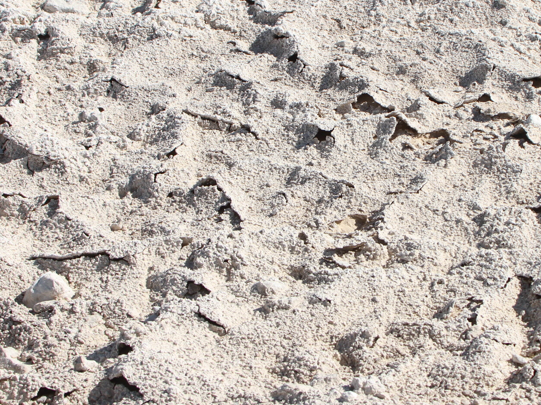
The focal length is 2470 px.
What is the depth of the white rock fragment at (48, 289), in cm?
205.2
